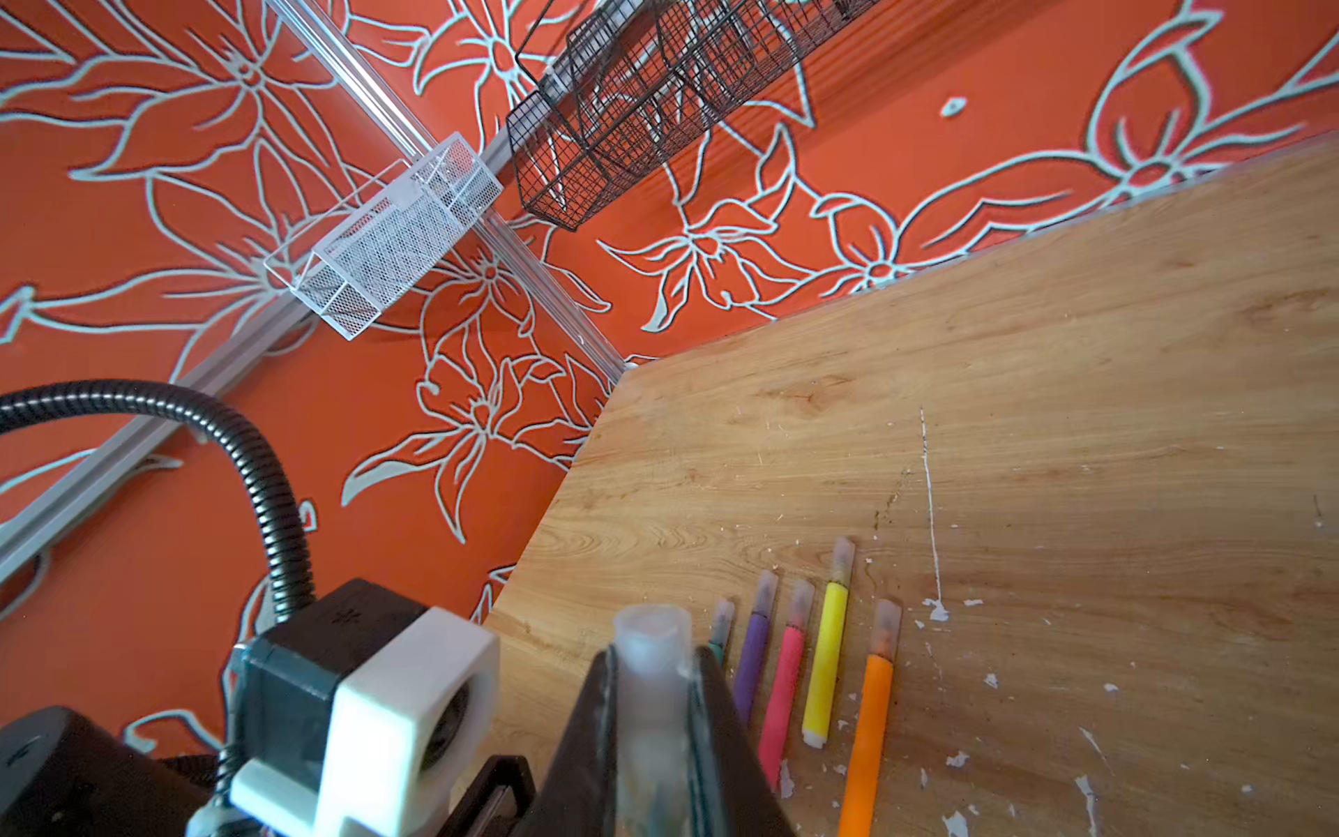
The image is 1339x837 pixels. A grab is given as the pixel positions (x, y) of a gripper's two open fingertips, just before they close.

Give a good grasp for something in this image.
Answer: [[861, 620], [919, 635]]

